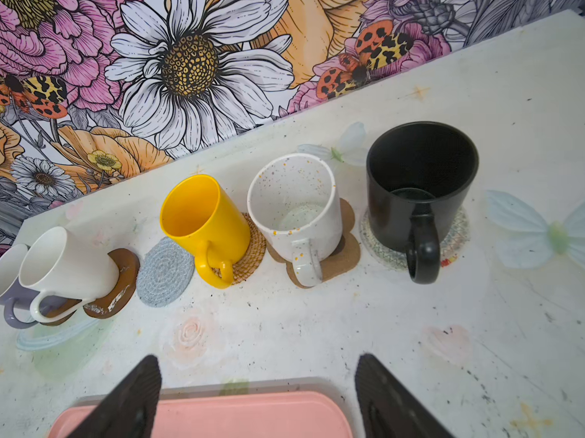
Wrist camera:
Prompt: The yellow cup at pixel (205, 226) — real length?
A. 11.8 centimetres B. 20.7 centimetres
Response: A

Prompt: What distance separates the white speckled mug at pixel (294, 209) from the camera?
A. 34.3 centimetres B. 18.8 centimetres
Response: A

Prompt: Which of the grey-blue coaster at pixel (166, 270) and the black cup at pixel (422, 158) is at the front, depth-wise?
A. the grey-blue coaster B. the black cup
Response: B

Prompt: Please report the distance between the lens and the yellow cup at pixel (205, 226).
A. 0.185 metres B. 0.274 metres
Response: B

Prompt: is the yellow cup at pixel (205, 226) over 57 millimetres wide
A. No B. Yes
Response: B

